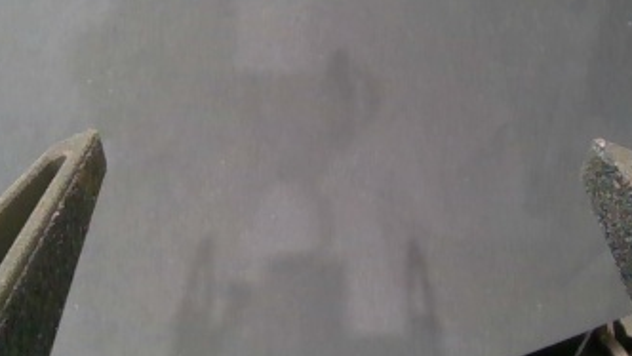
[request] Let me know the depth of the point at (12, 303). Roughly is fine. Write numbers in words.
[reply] eighty-one millimetres
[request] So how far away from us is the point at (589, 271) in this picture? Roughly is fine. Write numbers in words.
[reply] three hundred thirty-five millimetres
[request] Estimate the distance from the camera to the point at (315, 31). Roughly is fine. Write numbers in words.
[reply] three hundred thirty-five millimetres
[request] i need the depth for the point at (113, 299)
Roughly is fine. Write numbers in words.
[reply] three hundred seventeen millimetres
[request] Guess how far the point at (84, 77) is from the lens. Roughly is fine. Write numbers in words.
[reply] three hundred twenty-five millimetres
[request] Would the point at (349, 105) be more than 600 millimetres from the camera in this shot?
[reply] no
